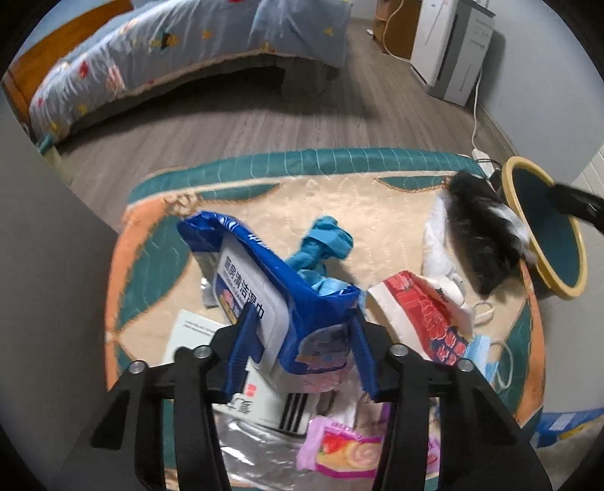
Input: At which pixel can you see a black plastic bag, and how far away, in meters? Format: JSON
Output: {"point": [476, 242], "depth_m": 0.189}
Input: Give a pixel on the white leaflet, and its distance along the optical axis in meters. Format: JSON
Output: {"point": [261, 404], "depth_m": 0.142}
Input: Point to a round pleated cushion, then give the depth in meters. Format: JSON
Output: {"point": null, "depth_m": null}
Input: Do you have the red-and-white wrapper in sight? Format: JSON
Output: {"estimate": true}
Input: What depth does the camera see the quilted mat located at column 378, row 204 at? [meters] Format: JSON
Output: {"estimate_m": 0.232}
